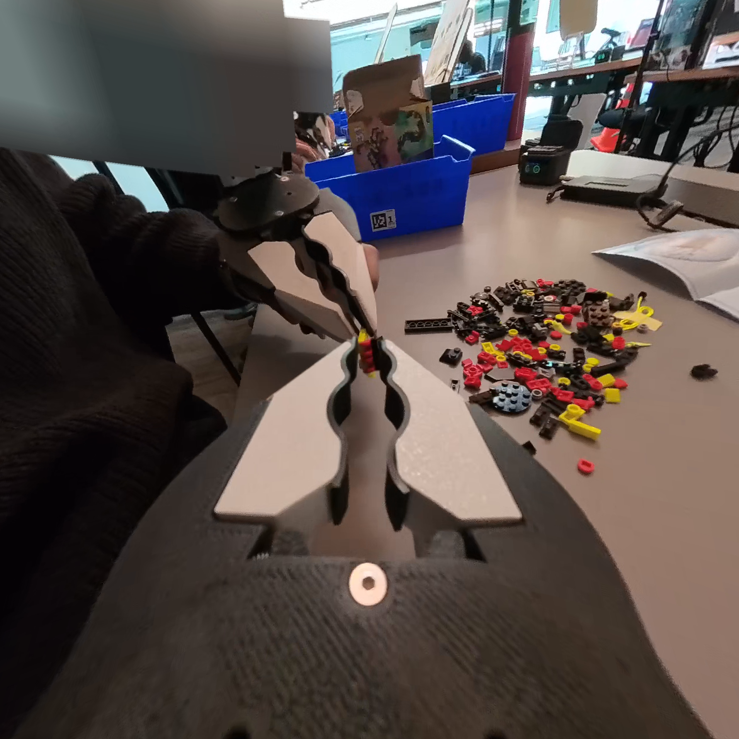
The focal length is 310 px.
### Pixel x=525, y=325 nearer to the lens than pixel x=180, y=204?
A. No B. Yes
B

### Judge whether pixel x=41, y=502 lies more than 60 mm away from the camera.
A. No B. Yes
B

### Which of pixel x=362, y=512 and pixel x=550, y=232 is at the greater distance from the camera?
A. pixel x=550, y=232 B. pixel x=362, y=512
A

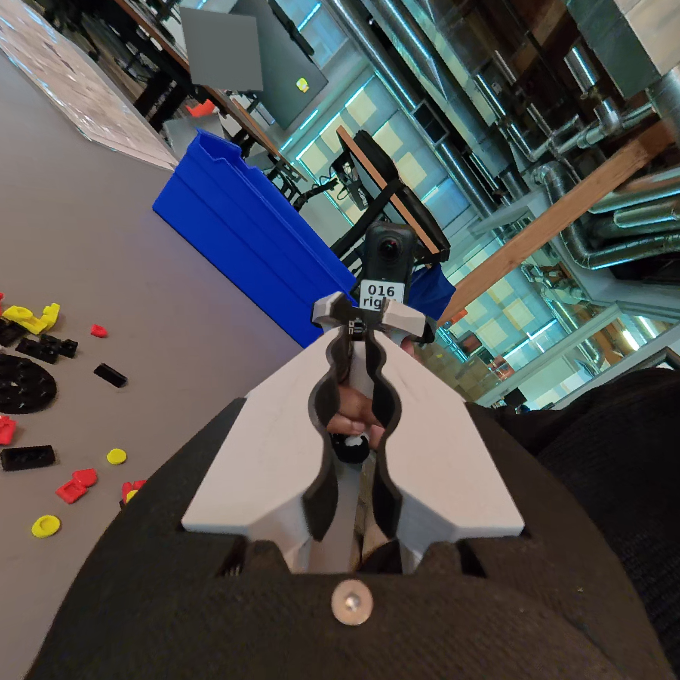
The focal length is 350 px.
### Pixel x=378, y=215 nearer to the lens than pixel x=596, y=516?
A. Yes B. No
B

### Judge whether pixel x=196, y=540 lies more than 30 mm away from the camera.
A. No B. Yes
B

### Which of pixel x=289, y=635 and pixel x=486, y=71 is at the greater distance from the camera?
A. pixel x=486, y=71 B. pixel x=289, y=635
A

